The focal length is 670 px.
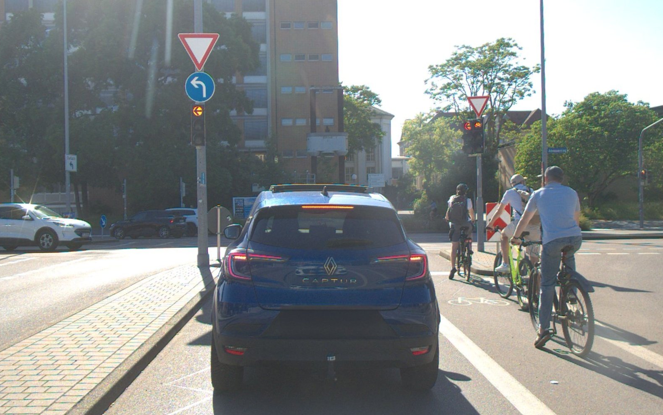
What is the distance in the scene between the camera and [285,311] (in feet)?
15.9

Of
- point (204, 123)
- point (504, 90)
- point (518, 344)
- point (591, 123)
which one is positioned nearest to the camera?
point (518, 344)

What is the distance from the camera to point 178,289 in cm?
1026

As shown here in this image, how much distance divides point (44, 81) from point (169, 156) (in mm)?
10223

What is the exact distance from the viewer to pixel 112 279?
12.7 meters

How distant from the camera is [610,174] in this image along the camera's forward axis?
45.3 m

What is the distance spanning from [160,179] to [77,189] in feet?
32.5

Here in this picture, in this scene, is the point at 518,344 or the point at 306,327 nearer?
the point at 306,327

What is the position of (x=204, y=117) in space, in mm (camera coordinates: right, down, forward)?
(-10191, -6907, 53914)

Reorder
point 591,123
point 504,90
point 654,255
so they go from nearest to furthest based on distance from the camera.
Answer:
point 654,255, point 591,123, point 504,90

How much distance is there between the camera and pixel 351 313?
4.88 meters

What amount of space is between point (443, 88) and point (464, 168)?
32.5 m

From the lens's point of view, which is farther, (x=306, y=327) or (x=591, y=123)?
(x=591, y=123)

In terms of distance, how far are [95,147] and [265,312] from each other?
153 ft

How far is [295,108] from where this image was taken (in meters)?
79.3

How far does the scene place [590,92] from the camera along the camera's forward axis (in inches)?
1844

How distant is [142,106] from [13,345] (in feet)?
150

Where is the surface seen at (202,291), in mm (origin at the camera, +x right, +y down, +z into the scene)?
(-1941, 1202, 10135)

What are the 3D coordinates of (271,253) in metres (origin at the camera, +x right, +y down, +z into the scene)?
(-0.43, 0.32, 4.89)

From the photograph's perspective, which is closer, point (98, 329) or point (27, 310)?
point (98, 329)

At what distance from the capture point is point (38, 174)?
5228 centimetres

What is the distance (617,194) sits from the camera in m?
55.6

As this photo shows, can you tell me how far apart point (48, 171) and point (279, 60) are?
33781 millimetres
